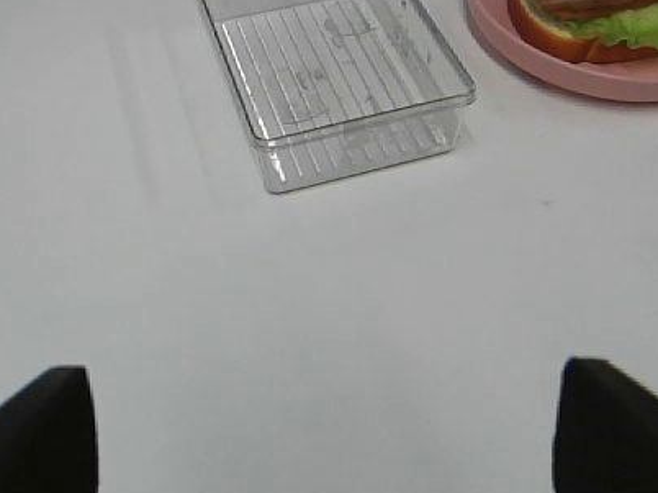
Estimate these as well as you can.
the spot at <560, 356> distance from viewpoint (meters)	0.407
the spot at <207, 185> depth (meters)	0.477
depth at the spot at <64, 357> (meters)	0.405
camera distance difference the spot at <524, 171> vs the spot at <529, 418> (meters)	0.099
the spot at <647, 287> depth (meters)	0.433
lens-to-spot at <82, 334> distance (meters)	0.414
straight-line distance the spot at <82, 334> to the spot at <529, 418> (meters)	0.224
